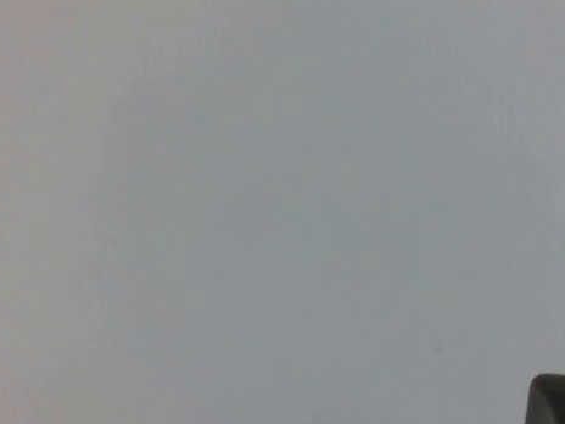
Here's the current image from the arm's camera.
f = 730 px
Q: Depth of point (540, 223) from the viewer (metres)?
A: 0.427 meters.
Q: So how far away from us is point (457, 93) in this picture (metres)?
A: 0.421 meters.
Q: Range to point (194, 73) (metres)?
A: 0.421 meters.
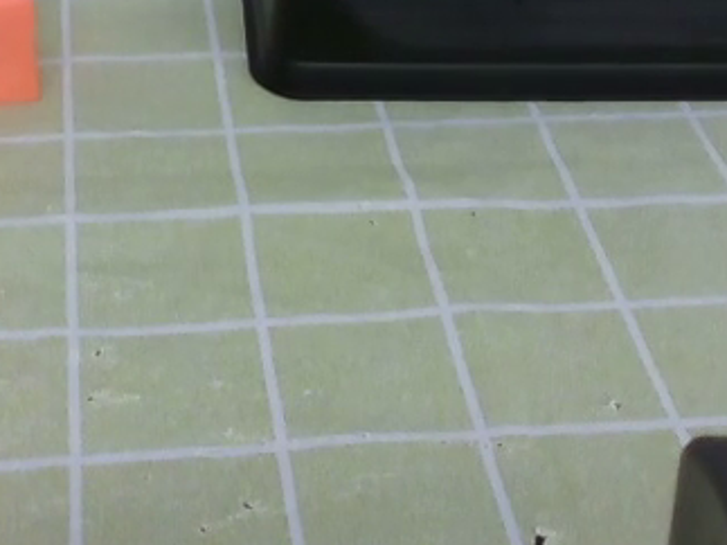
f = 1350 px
Q: Depth of point (606, 131) from the viewer (metres)?
A: 0.431 meters.
Q: So how far away from us is point (579, 377) in this picture (metres)?
A: 0.353 meters.
Q: Range to point (386, 7) (metres)?
A: 0.418 meters.
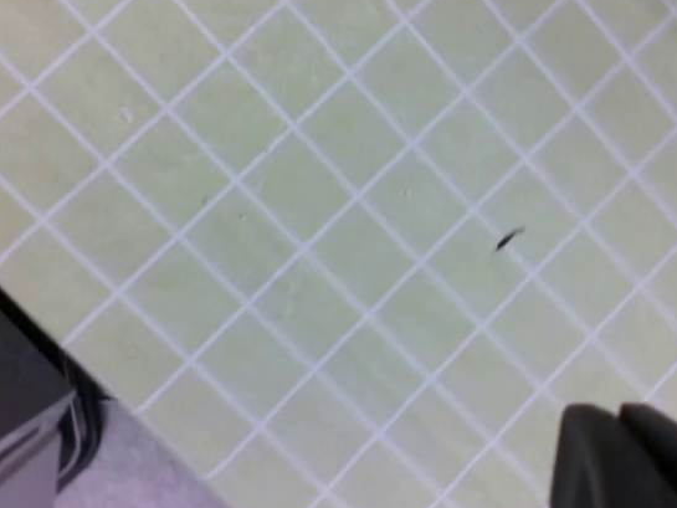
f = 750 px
Q: Depth of point (128, 425) from the viewer (metres)?
A: 1.111 meters.
Q: So how far away from us is point (104, 339) in this picture (metres)?
A: 0.359 meters.
Q: Range to point (461, 163) (metres)?
A: 0.397 meters.
